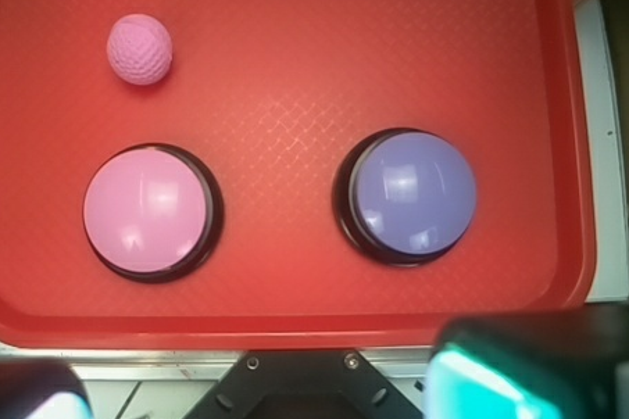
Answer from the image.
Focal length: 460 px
[request] Going sideways from the left border of the picture to the purple button at pixel column 411, row 192, would the path cross the textured pink ball at pixel column 142, row 50's horizontal position?
[reply] yes
[request] Suppose the purple button at pixel column 411, row 192 stays put and the pink-domed button at pixel column 150, row 211 gets nudged away from it. Seen from the camera, does the pink-domed button at pixel column 150, row 211 slide left or right?
[reply] left
[request] A graduated filter darkens the photo progressively toward its top edge. Which of the textured pink ball at pixel column 142, row 50 or the pink-domed button at pixel column 150, row 211 gets darkened more?
[reply] the textured pink ball
